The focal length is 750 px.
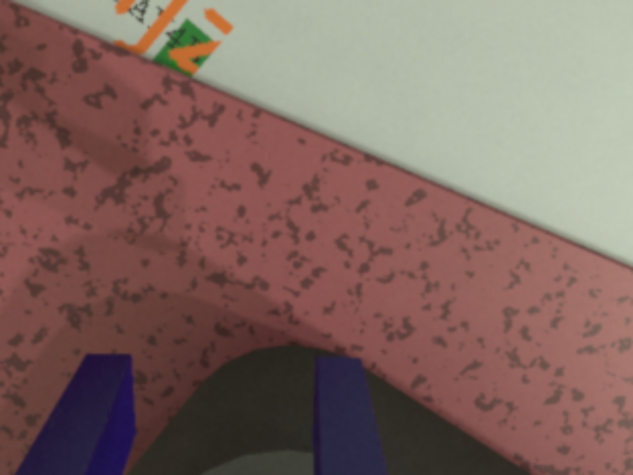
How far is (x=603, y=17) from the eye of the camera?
126 millimetres

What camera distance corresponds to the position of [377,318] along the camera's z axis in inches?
5.80

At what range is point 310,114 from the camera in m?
0.133

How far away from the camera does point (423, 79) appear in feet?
0.427

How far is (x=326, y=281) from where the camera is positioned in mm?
144

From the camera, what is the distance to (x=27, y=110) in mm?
129

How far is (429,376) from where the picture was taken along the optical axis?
0.153 m
